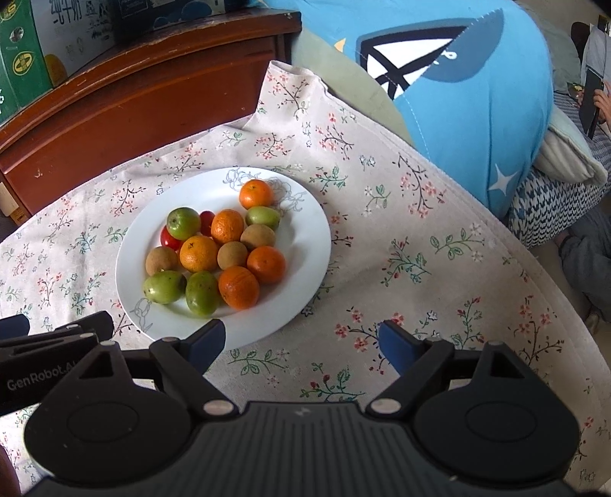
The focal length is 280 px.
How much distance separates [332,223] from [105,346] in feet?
0.757

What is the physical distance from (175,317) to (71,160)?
29.0 cm

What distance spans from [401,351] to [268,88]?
1.094ft

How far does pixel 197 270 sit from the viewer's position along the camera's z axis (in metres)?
0.223

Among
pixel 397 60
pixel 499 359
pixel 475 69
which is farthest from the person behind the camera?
pixel 397 60

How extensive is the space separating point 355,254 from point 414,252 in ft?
0.170

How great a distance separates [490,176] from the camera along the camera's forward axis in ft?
0.514

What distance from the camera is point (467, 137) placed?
0.499 ft

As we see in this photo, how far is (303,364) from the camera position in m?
0.196

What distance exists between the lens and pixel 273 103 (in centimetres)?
33.0

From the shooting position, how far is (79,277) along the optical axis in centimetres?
24.3

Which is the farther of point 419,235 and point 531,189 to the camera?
point 531,189

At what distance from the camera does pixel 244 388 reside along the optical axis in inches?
7.31

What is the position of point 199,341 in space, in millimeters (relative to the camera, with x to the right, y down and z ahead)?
(-39, 32, 99)

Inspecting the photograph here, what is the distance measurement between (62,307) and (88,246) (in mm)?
81

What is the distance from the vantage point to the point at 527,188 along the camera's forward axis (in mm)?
245

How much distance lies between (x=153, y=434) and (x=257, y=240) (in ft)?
0.641

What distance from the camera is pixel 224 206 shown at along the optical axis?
285 millimetres

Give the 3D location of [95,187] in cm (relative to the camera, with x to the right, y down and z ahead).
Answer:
(-29.0, -9.7, 31.4)

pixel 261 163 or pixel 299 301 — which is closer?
pixel 299 301

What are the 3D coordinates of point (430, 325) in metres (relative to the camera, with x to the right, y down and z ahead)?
(0.103, 0.055, 0.207)

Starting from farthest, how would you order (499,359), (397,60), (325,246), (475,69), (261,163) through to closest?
1. (261,163)
2. (325,246)
3. (397,60)
4. (475,69)
5. (499,359)
